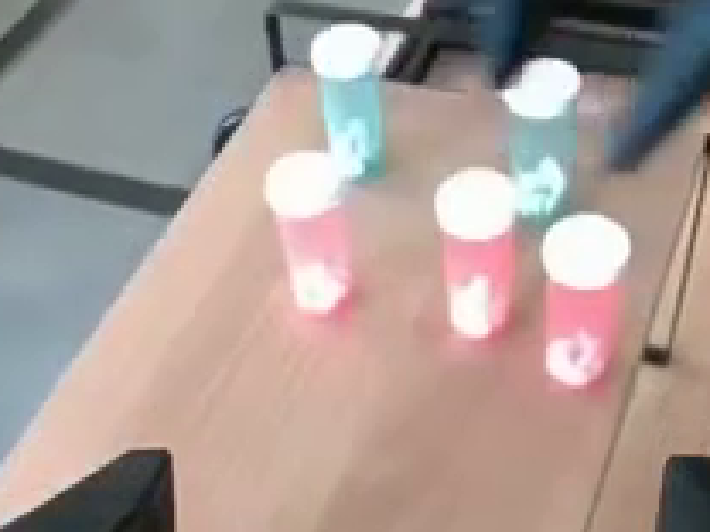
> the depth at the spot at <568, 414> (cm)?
Maybe 37.6 centimeters.
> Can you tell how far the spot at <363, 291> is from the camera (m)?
Maybe 0.424 meters.
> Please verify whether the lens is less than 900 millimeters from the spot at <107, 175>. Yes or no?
No
